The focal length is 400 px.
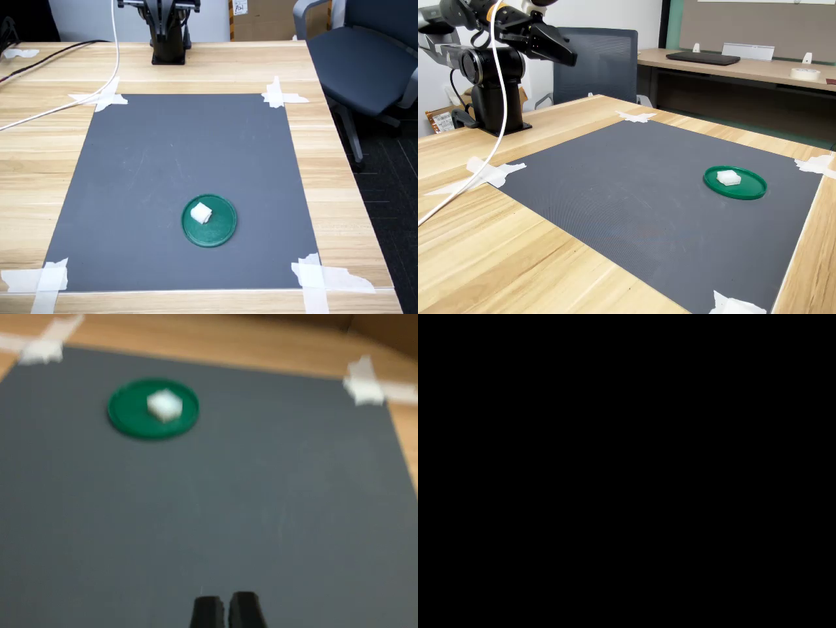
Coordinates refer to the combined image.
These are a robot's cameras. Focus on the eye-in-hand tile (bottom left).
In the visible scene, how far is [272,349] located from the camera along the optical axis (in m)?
0.48

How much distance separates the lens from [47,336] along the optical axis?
1.530ft

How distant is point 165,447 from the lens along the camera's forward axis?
35.0 centimetres

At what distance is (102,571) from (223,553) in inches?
3.27

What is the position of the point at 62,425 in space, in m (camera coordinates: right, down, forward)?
(-0.132, -0.042, 0.359)

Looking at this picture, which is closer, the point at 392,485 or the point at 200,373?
the point at 392,485

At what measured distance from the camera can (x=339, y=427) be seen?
387 millimetres

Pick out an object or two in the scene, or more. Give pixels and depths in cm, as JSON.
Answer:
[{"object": "green lid", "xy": [128, 419], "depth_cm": 36.7}, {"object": "white terminal", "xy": [163, 405], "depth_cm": 37.2}]

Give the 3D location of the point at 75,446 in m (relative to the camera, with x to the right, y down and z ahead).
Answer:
(-0.116, -0.022, 0.343)

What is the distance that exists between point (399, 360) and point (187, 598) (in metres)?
0.40

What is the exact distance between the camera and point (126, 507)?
0.30m

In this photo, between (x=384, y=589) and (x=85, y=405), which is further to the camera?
(x=85, y=405)

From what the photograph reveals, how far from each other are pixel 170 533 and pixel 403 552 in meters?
0.17

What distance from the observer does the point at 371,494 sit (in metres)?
0.33

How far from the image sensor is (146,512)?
300 mm

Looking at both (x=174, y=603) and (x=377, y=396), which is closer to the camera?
(x=174, y=603)

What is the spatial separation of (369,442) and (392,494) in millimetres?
62

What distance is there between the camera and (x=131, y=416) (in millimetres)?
370
